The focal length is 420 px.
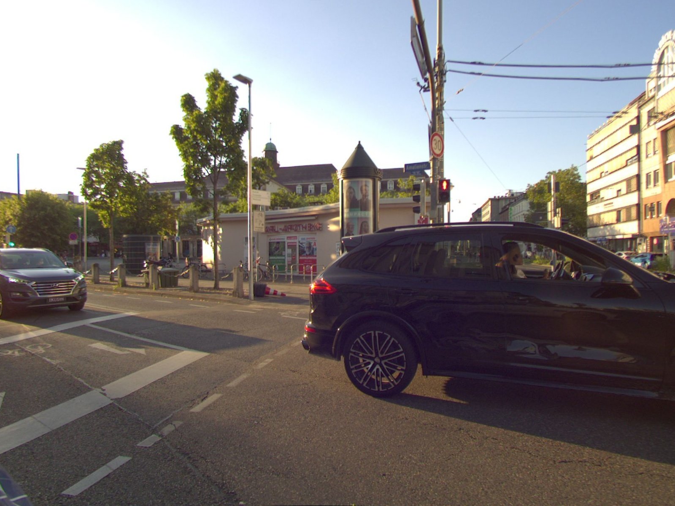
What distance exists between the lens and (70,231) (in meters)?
39.7

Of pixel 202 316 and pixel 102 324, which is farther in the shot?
pixel 202 316

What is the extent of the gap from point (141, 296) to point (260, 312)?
7.69m

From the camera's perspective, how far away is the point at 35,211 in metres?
37.3

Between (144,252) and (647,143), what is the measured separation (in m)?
52.7

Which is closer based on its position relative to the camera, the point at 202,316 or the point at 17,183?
the point at 202,316

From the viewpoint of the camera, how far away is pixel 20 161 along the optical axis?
39.1 metres

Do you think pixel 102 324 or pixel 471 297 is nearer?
pixel 471 297

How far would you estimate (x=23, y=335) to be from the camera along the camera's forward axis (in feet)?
24.9

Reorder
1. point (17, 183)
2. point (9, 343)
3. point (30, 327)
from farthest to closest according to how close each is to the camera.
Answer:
point (17, 183), point (30, 327), point (9, 343)

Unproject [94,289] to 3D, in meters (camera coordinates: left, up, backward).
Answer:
(11.47, -1.66, -19.38)

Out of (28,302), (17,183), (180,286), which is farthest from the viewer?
(17,183)

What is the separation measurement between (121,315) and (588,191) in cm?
7147

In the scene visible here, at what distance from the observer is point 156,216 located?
3566 centimetres

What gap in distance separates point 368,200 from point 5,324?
10.9 m

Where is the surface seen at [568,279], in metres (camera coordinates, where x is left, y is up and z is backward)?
(-2.02, -0.23, -3.78)

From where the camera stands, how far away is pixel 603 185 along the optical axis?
60336mm

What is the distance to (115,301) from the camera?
13593 millimetres

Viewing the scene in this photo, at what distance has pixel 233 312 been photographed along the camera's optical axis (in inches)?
427

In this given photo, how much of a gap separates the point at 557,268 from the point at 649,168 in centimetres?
5367

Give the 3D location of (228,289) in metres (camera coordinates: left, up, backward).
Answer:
(4.39, -1.41, -16.76)

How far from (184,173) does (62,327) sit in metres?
8.64

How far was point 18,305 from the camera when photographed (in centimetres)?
957
